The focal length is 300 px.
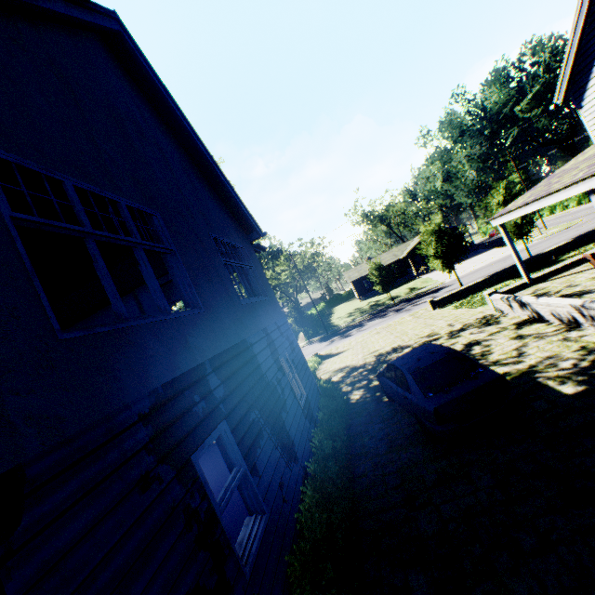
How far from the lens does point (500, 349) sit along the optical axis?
32.2 feet

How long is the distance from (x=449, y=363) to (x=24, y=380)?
7.29m

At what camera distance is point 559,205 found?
53.7 meters

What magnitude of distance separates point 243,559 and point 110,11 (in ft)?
33.4

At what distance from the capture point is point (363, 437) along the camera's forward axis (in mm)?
8438

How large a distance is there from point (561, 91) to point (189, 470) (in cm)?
1901

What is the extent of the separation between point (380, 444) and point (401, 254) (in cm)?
5125

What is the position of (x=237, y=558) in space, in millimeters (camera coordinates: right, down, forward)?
(-710, 3089, 3523)

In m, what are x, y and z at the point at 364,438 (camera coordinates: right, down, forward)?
(1.89, 3.95, 8.34)

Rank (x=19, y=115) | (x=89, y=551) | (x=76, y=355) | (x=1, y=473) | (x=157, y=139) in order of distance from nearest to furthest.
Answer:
(x=1, y=473)
(x=89, y=551)
(x=76, y=355)
(x=19, y=115)
(x=157, y=139)

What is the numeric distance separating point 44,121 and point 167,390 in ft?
12.4

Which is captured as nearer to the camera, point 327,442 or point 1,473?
point 1,473

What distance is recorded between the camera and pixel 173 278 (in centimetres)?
1223

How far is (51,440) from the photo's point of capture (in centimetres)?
229

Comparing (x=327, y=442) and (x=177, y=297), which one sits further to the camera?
(x=177, y=297)

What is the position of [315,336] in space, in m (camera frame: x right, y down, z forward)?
(2.66, 5.67, 43.72)

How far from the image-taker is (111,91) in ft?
19.8

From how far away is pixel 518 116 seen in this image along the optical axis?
6925cm

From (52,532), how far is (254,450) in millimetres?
3242

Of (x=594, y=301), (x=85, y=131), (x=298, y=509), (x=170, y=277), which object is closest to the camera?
(x=85, y=131)

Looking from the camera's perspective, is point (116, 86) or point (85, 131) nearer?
point (85, 131)

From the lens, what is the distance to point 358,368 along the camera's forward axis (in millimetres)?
14992

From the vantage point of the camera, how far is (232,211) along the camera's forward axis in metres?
10.8
